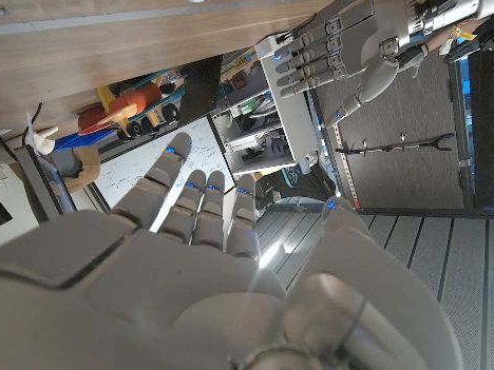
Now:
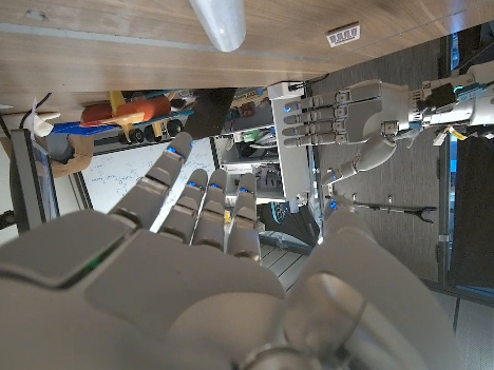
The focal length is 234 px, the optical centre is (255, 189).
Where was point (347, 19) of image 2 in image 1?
out of view
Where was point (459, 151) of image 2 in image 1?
[471, 68]
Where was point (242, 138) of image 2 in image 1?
[239, 111]
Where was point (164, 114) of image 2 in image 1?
[156, 101]
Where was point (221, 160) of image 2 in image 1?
[223, 139]
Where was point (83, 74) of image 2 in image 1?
[65, 73]
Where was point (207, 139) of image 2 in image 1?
[205, 120]
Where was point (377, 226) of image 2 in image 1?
[393, 167]
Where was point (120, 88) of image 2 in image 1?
[106, 81]
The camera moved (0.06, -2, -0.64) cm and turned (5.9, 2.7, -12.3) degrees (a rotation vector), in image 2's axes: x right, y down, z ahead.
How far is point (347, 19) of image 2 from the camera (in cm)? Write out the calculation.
Match in image 1: out of view, so can't triangulate
Depth by eye ~ 37.5 cm
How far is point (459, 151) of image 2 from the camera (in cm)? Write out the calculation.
Match in image 1: (471, 68)
Lens distortion: small, but non-square pixels can throw off triangulation
Depth by eye ~ 140.7 cm
